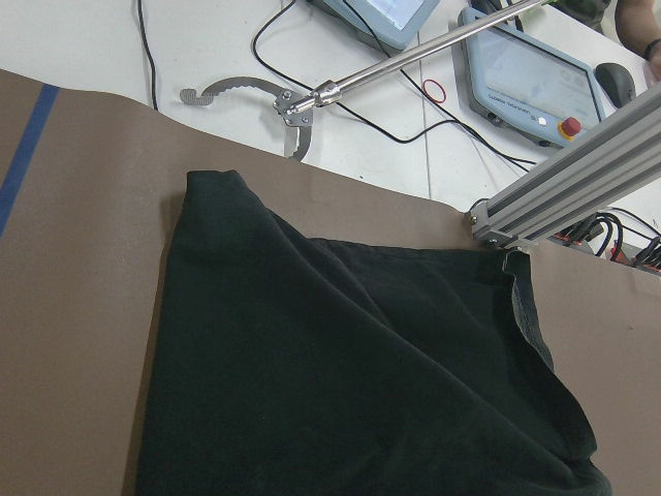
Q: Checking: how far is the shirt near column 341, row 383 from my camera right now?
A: The depth of the shirt near column 341, row 383 is 340 mm.
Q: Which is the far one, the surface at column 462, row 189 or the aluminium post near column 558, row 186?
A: Of the two, the surface at column 462, row 189 and the aluminium post near column 558, row 186, the farther is the surface at column 462, row 189.
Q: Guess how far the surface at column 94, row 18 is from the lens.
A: In this image, the depth of the surface at column 94, row 18 is roughly 500 mm.
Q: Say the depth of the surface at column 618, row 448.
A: The camera is separated from the surface at column 618, row 448 by 438 mm.
